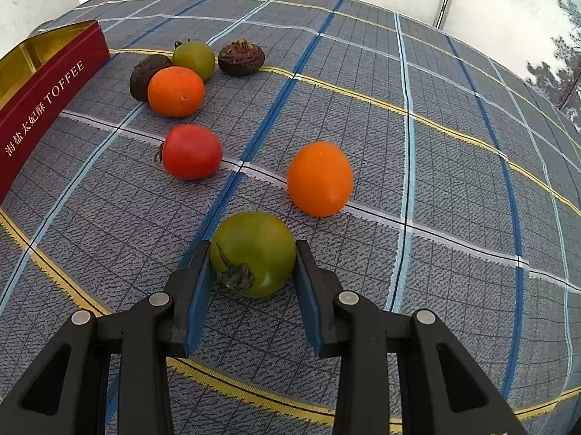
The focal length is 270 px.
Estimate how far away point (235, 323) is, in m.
0.107
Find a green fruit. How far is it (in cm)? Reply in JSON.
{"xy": [252, 245], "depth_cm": 9.8}
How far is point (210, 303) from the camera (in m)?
0.113
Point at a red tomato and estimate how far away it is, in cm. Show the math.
Pixel: (192, 151)
Endpoints: (161, 151), (222, 151)
Span in pixels = 222 − 161 = 61 px
Actual span ≈ 3.3 cm
Distance = focal length × actual span / span in pixels = 270 × 3.3 / 61 = 14.6 cm
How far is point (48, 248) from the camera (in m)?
0.125
